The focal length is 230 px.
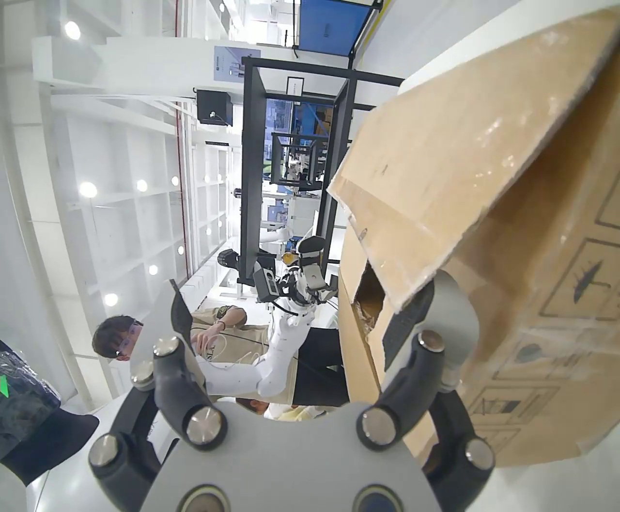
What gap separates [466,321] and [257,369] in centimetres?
79.6

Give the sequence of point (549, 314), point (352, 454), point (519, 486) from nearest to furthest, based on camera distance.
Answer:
point (352, 454)
point (549, 314)
point (519, 486)

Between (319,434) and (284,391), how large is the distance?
100.7 cm

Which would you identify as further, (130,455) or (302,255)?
(302,255)

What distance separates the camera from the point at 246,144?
2.635 feet

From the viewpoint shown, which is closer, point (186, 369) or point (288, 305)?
point (186, 369)

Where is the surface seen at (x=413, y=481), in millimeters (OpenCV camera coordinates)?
(26, 55, 52)

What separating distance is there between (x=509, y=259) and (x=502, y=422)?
0.325 ft

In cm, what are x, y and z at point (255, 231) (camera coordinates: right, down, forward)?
(-22.9, -8.6, 107.1)

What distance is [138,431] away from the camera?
66mm

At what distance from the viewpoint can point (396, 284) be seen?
117 millimetres

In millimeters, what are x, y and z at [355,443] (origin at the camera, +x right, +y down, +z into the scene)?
(12, 48, 57)

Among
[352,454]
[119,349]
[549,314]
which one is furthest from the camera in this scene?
[119,349]

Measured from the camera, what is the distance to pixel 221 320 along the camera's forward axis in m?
1.14

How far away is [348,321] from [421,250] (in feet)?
0.71

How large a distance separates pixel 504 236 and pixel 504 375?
67mm

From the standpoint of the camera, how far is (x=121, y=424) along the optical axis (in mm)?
65

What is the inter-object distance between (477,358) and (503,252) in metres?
0.05

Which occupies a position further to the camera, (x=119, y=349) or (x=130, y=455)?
(x=119, y=349)

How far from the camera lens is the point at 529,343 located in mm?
99

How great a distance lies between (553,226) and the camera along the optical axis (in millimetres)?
86

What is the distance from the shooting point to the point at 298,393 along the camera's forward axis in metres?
0.96

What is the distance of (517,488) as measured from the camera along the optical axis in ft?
0.68
